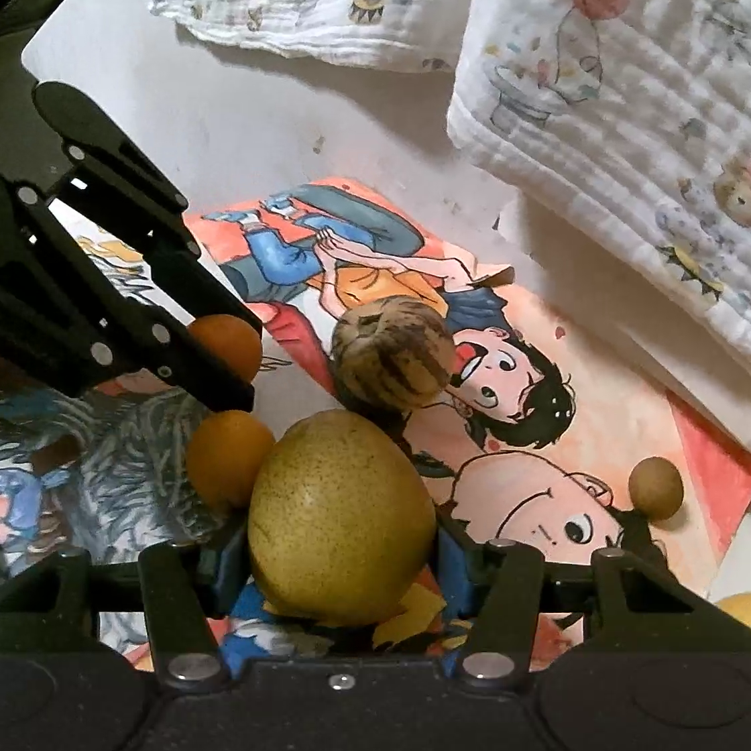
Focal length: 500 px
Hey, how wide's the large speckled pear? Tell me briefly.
4.8 cm, roughly.
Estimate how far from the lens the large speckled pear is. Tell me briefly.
About 11.5 cm from the camera.
